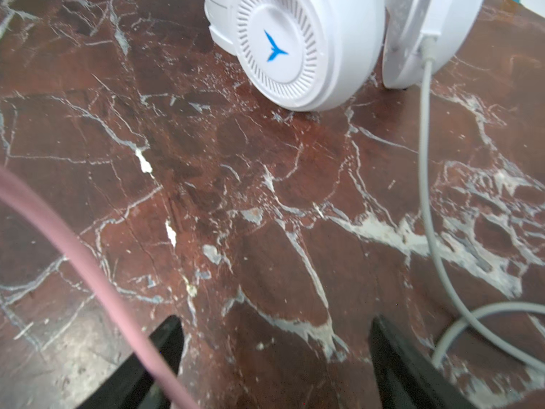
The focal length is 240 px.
Assuming the fingertips can cover 10cm in a straight line, is the blue logo at (277, 50) too far for them to reach?
Answer:
yes
in the photo, which way should the gripper shift sideways to get out of the way of the white headphones at (300, 27)?
Answer:
left
